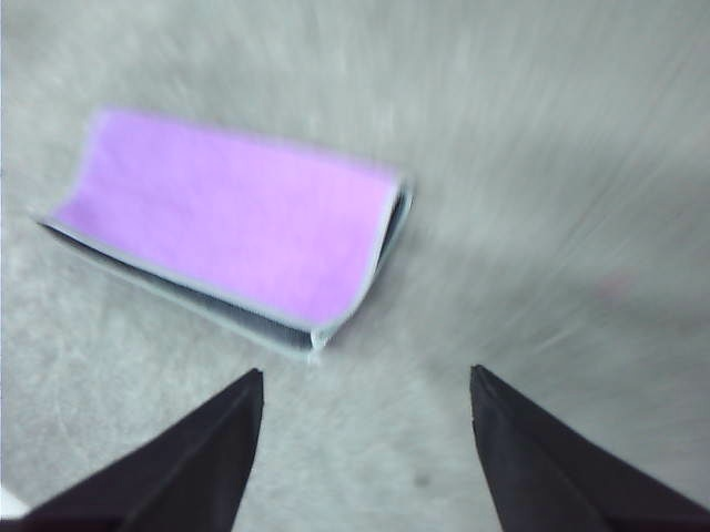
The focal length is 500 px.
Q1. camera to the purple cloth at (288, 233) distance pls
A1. Maybe 30.3 cm.

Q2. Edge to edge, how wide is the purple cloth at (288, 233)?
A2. About 10.6 cm.

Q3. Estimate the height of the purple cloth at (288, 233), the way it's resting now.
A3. I'd say 1.7 cm.

